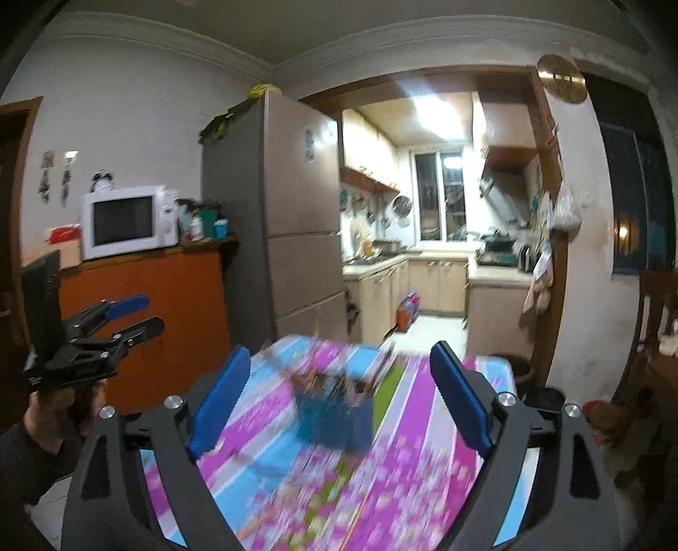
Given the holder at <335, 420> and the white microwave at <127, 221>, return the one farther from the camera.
white microwave
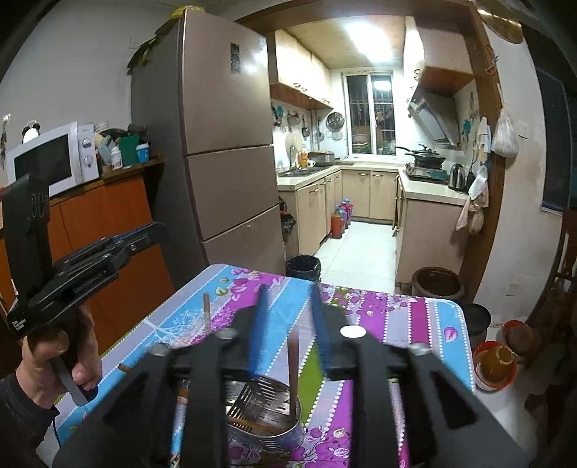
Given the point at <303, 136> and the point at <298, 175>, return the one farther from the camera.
point at <303, 136>
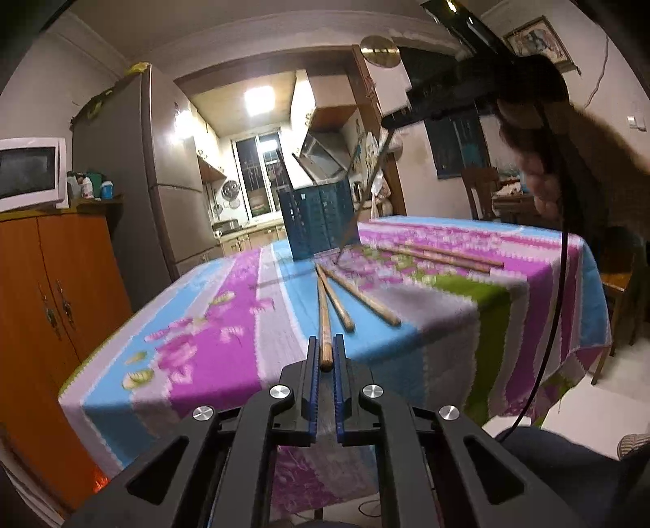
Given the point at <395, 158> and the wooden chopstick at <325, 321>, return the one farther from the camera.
point at <395, 158>
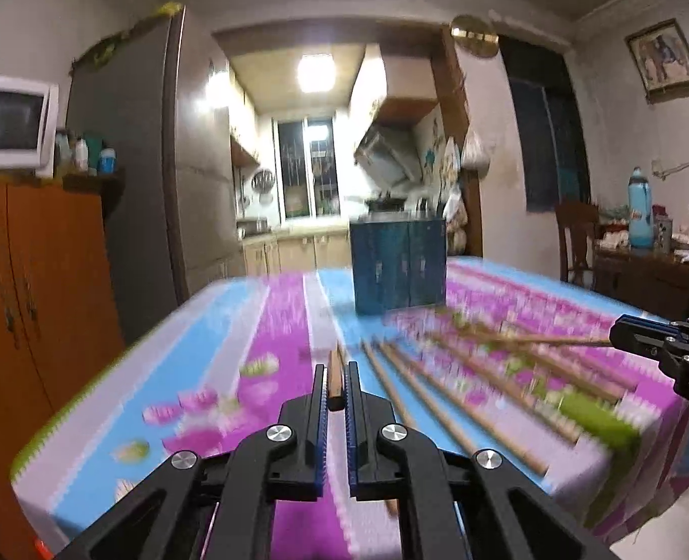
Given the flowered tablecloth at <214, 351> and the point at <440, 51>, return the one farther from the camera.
point at <440, 51>
